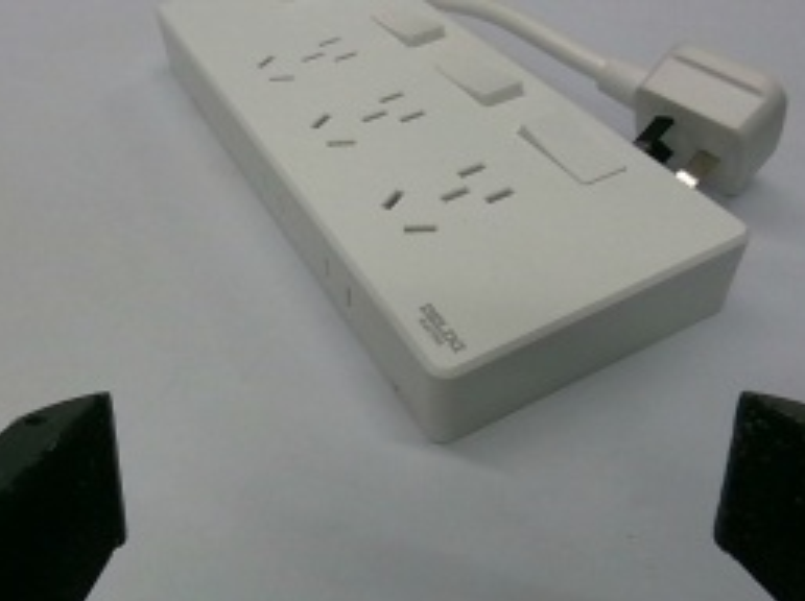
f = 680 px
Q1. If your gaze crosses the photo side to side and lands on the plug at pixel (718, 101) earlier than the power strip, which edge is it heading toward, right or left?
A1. left

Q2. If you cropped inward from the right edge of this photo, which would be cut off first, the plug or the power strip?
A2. the plug

